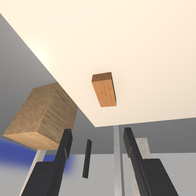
Along the approach vector, what's the offset from the TCP to the block?
Roughly 15.1 cm.

From the jaws, how far left or right is the block?
1.9 cm to the right, roughly.

